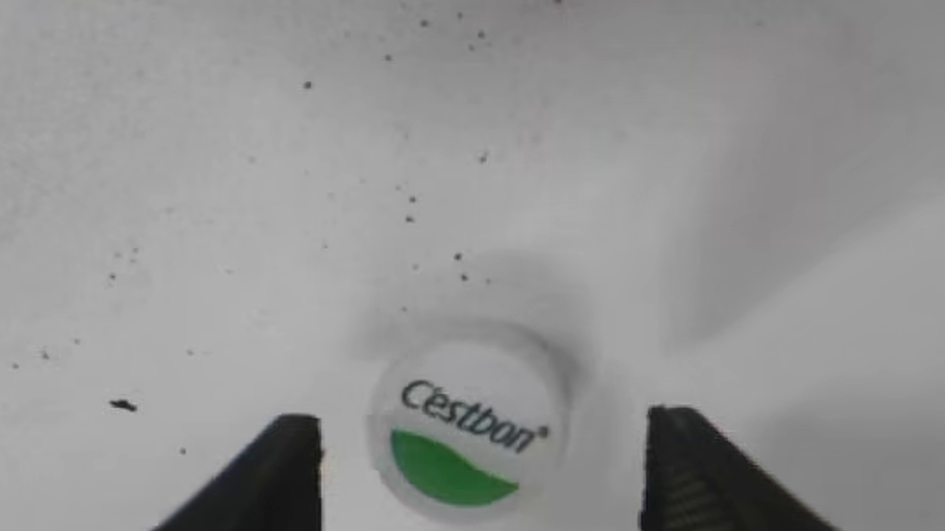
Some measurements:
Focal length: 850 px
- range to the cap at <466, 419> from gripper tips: 13 millimeters
